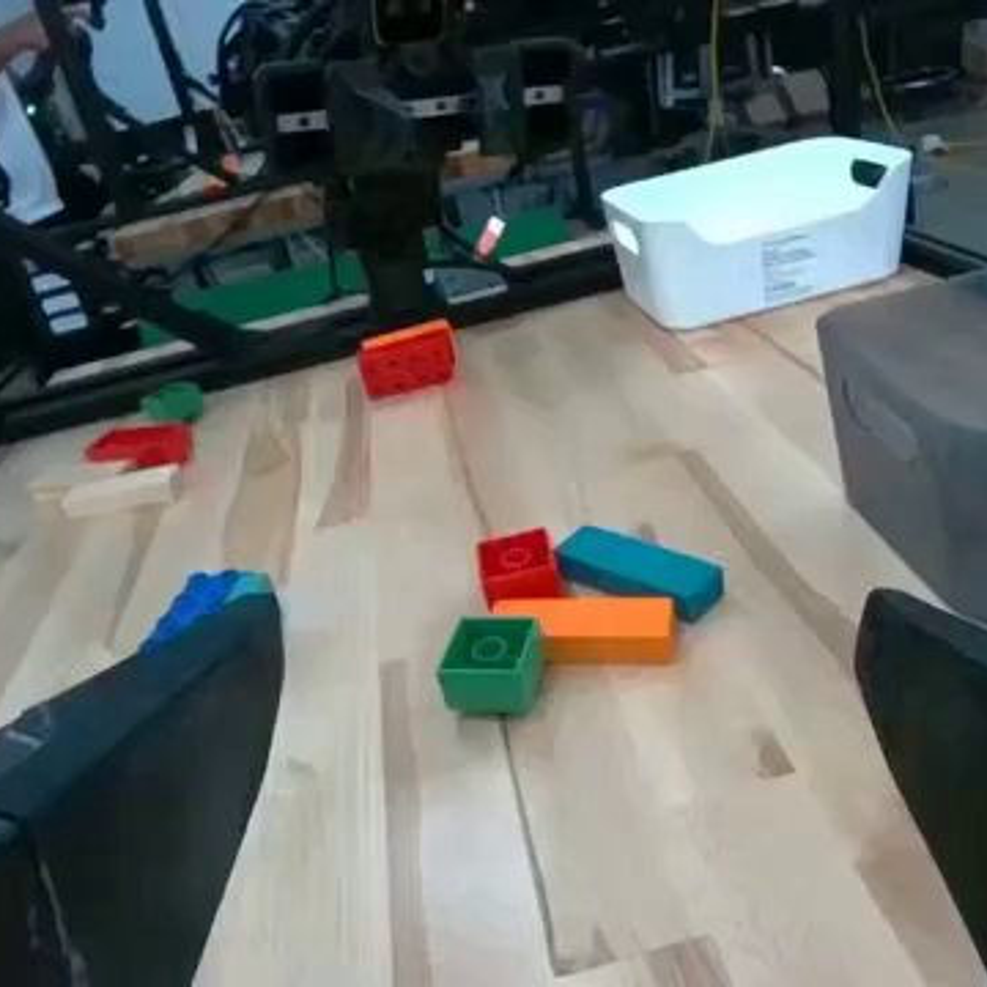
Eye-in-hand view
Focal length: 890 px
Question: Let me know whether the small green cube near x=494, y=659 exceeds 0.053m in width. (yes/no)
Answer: No

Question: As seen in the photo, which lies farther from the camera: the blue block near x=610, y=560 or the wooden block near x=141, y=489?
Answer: I think the wooden block.

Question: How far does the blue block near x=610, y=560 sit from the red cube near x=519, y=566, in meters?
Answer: approx 0.038m

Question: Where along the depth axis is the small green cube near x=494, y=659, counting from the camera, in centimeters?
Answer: Depth: 32.7cm.

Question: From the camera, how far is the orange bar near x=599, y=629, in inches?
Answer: Estimated at 13.3in.

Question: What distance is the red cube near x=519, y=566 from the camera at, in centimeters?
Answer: Its depth is about 37.6cm.

